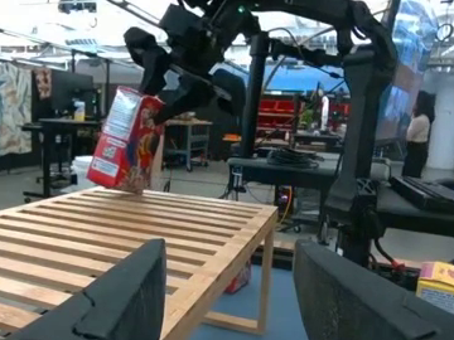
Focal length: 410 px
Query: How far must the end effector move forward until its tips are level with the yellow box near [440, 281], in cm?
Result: 25.4 centimeters in the pointing direction.
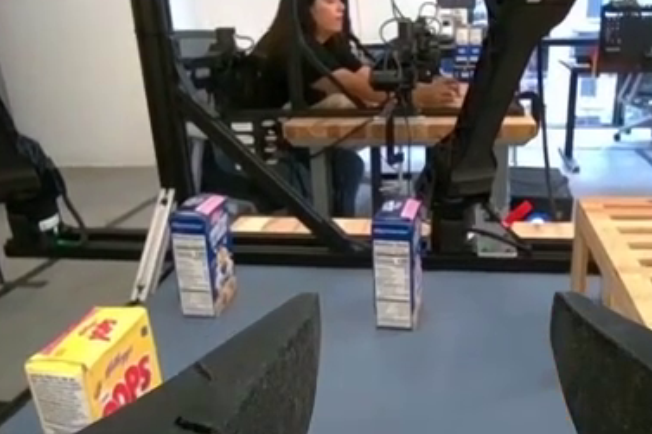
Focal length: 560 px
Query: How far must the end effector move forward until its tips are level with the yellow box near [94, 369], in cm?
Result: 18.6 centimeters in the pointing direction.
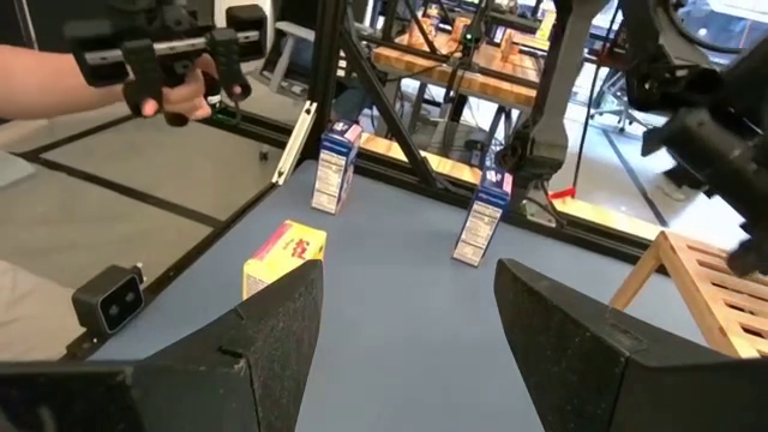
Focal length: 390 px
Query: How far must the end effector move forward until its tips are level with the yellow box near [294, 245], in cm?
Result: 19.2 centimeters in the pointing direction.
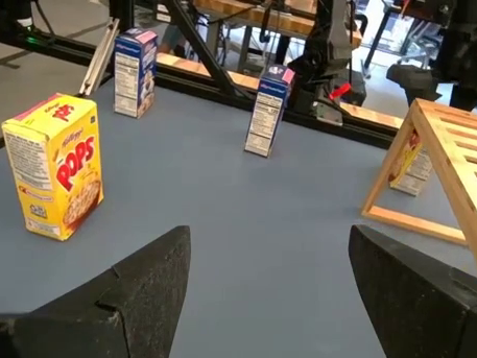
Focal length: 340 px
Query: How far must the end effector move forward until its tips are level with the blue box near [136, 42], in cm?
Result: 41.0 centimeters in the pointing direction.
